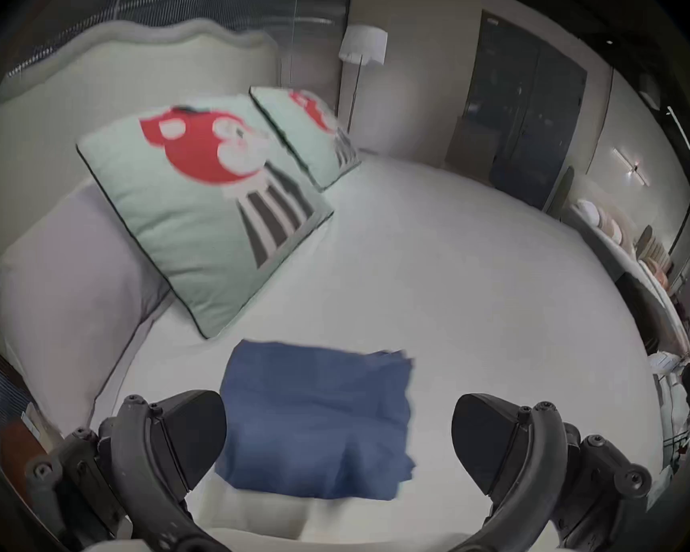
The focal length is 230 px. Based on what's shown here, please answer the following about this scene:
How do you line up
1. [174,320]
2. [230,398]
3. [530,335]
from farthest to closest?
1. [530,335]
2. [174,320]
3. [230,398]

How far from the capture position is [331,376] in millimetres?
256

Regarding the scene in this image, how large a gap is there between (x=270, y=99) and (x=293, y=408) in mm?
784

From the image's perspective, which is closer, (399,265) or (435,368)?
(435,368)

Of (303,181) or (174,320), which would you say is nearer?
(174,320)

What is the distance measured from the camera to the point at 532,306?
15.91 inches

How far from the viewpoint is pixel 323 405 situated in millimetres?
229

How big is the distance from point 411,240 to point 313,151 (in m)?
0.410

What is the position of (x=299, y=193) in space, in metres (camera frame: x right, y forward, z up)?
(-0.088, 0.418, 0.161)

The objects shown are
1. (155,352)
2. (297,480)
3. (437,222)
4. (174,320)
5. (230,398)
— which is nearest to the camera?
(297,480)

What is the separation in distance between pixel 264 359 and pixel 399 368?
0.175 meters

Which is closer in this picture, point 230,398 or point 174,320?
point 230,398

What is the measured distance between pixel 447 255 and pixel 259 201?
0.410 metres

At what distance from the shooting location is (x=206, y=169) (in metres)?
0.280

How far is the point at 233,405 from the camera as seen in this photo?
204 millimetres

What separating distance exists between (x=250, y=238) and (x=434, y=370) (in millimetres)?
334

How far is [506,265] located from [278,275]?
0.553m

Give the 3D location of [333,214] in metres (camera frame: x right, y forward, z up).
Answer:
(-0.029, 0.568, 0.158)

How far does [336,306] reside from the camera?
358 millimetres

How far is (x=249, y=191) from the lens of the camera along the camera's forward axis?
1.081 feet

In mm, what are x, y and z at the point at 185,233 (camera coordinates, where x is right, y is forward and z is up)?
(-215, 257, 60)

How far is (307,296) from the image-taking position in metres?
0.367

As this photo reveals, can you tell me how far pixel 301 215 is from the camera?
41.7 centimetres
